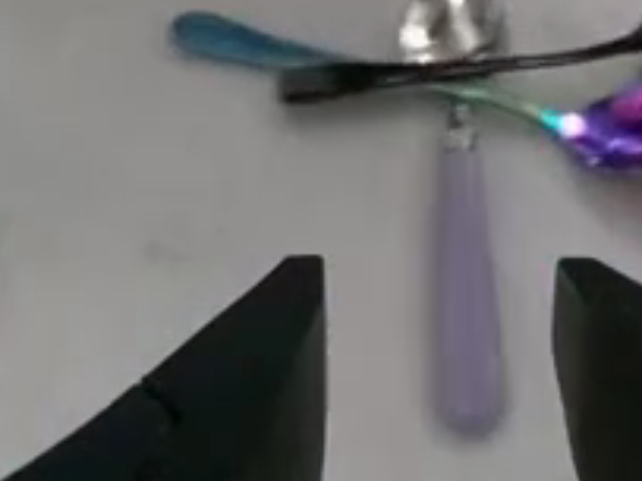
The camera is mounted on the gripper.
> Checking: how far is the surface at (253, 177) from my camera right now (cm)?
roughly 34.3 cm
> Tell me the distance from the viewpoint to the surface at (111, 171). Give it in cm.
roughly 34.5 cm
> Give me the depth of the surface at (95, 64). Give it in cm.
roughly 37.6 cm
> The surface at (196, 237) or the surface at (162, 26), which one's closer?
the surface at (196, 237)
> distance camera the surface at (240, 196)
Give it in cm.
roughly 33.7 cm
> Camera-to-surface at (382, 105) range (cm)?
roughly 35.9 cm
